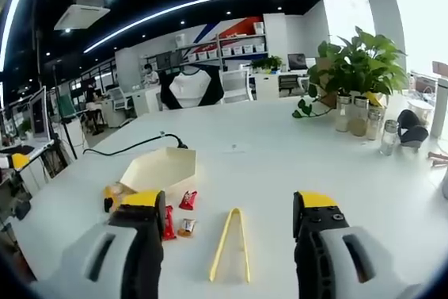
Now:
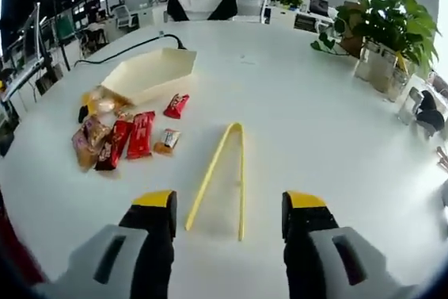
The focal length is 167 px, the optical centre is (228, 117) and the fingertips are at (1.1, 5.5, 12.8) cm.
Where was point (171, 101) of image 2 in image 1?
[183, 197]
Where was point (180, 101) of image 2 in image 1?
[191, 197]
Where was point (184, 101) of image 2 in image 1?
[194, 196]
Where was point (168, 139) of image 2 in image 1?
[187, 226]
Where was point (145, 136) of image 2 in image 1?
[169, 225]
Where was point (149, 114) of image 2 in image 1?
[169, 208]
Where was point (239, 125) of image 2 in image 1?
[237, 209]
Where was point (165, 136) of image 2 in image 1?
[184, 223]
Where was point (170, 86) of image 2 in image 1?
[180, 185]
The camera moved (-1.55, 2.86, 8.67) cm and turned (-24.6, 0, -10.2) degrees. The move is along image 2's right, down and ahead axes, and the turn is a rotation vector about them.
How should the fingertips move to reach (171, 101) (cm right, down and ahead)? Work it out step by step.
Same point in image 1: (183, 197)
Lens distortion: too large to triangulate
Estimated depth ≈ 24.6 cm
Right of the camera ≈ -8.9 cm
Down from the camera ≈ -2.4 cm
From the fingertips = (right, down, depth) - fingertips = (-8.9, -2.4, 24.6) - (1.1, 5.5, 12.8) = (-10.0, -7.9, 11.8) cm
Between the fingers? no
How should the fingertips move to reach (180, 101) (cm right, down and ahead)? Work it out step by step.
Same point in image 1: (191, 197)
Lens distortion: too large to triangulate
Estimated depth ≈ 24.4 cm
Right of the camera ≈ -7.3 cm
Down from the camera ≈ -2.4 cm
From the fingertips = (right, down, depth) - fingertips = (-7.3, -2.4, 24.4) - (1.1, 5.5, 12.8) = (-8.4, -7.9, 11.6) cm
Between the fingers? no
